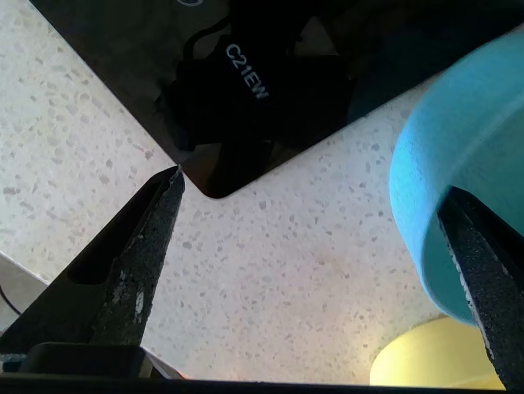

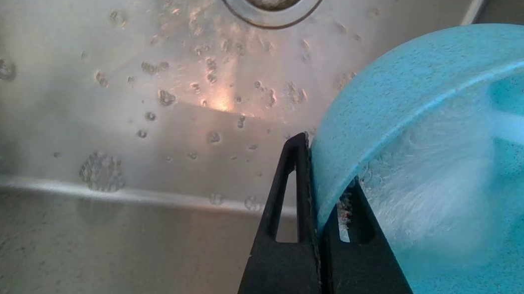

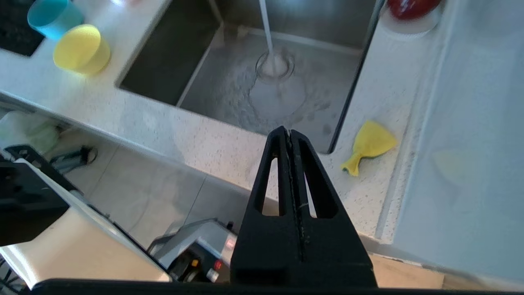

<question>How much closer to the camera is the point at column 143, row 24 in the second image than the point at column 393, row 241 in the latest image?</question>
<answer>4.1 inches</answer>
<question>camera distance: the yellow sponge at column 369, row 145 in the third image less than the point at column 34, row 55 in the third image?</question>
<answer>Yes</answer>
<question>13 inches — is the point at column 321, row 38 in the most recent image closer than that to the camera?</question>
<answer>No</answer>
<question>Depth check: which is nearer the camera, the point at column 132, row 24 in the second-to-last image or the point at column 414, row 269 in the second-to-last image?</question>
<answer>The point at column 414, row 269 in the second-to-last image</answer>
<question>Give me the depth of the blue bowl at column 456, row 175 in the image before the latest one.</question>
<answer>~5.8 inches</answer>
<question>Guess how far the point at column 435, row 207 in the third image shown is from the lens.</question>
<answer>~15.8 inches</answer>
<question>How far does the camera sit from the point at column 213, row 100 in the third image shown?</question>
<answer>~30.5 inches</answer>
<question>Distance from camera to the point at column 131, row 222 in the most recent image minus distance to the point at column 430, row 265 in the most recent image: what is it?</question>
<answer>~37.2 inches</answer>
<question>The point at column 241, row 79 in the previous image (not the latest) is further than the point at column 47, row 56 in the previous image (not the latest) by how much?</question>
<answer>~2.1 inches</answer>
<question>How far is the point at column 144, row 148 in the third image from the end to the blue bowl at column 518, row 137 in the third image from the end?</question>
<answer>~6.3 inches</answer>
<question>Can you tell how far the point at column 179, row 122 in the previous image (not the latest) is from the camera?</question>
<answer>~13.2 inches</answer>
